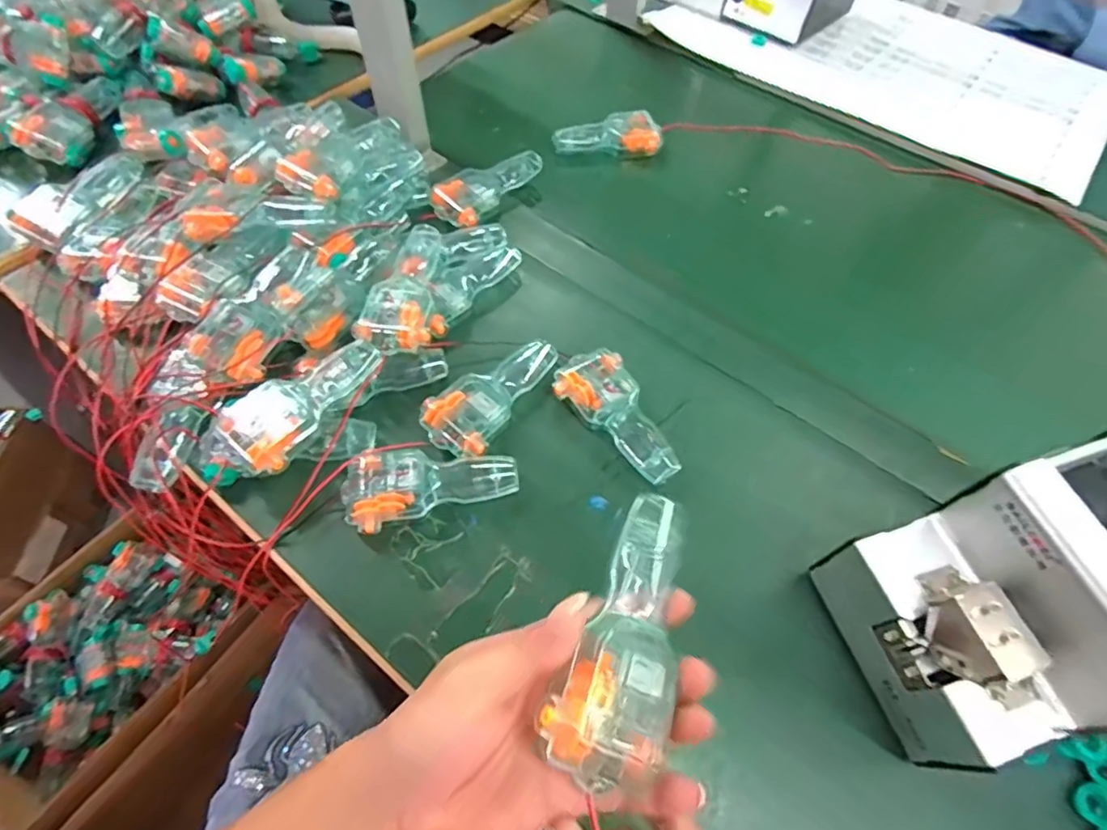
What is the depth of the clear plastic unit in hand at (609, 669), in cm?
25.9
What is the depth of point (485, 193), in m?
0.574
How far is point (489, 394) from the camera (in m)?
0.453
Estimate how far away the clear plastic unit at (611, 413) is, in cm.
46.2
